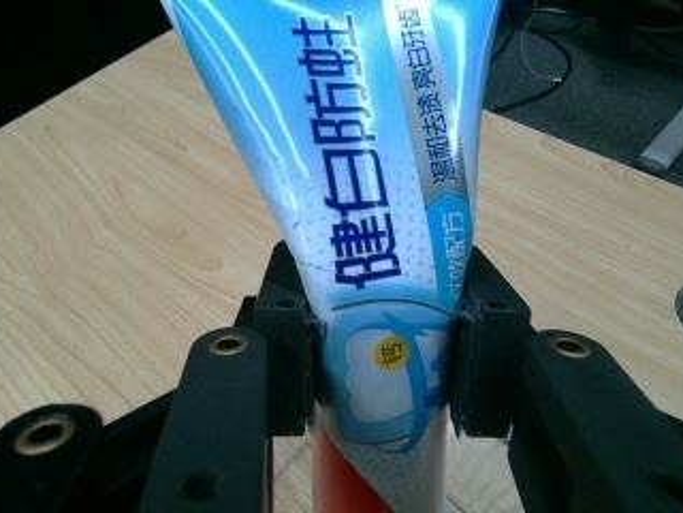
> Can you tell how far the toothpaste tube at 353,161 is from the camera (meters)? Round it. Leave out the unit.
0.08
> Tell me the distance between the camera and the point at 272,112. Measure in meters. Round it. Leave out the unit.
0.08
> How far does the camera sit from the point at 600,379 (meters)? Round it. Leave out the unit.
0.07
